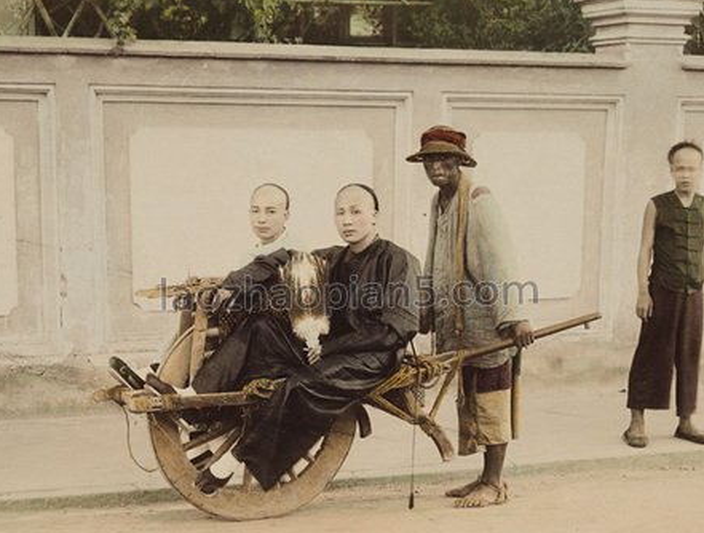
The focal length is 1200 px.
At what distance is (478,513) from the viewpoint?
5889mm

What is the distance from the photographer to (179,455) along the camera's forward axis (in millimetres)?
5526

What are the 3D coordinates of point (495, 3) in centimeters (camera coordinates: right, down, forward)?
(131, -239, 1098)

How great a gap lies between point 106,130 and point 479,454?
10.1 feet

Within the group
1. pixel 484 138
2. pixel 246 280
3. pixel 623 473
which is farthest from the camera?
pixel 484 138

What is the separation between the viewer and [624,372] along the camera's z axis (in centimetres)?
887

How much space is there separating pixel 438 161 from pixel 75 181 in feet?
9.01

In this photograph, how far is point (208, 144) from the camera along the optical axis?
307 inches

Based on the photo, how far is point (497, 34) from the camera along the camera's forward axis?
10.5m

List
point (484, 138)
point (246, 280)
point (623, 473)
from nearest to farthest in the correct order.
1. point (246, 280)
2. point (623, 473)
3. point (484, 138)

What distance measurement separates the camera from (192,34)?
27.6 feet

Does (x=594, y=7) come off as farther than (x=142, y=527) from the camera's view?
Yes

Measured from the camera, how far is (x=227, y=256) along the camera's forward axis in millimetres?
7940

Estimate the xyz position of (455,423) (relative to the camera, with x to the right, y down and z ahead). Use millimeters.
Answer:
(680, 1031, 7843)

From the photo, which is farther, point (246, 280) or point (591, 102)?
point (591, 102)

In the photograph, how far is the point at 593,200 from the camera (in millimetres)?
8728

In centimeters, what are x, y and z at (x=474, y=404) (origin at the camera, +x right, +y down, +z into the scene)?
(62, 69, 602)

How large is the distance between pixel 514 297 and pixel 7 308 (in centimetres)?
338

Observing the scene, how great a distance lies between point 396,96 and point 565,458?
277 centimetres

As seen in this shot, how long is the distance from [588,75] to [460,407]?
11.4 feet

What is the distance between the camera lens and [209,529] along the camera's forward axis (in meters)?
5.56

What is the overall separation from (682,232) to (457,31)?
4326 millimetres
